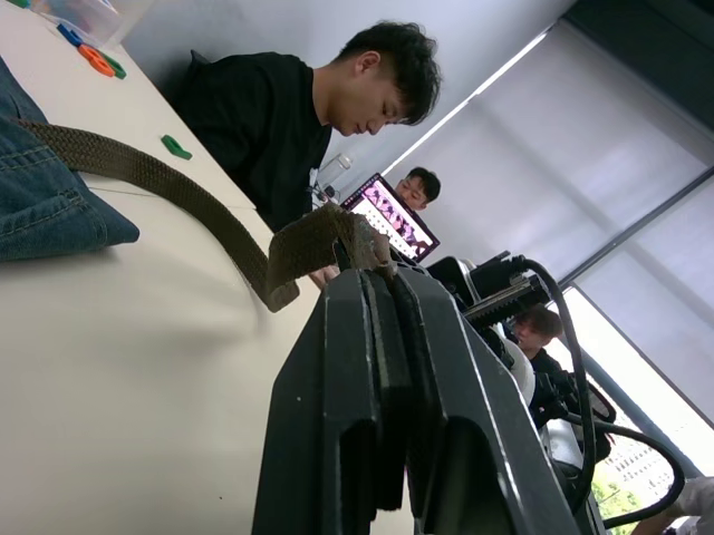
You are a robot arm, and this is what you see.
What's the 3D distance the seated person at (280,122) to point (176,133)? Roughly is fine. 14 in.
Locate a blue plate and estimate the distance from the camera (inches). Not in view.
